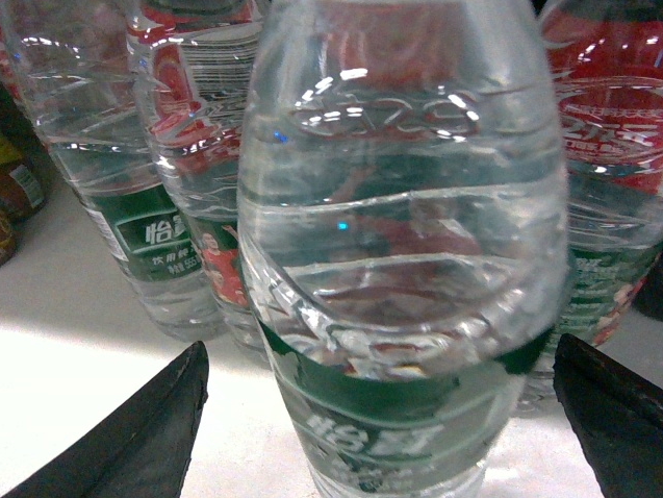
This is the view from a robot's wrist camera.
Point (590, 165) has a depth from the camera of 0.121 m.
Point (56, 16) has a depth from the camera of 0.150 m.
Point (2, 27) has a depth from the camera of 0.157 m.
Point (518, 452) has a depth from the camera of 0.190 m.
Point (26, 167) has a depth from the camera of 0.369 m.
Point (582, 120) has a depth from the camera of 0.114 m.
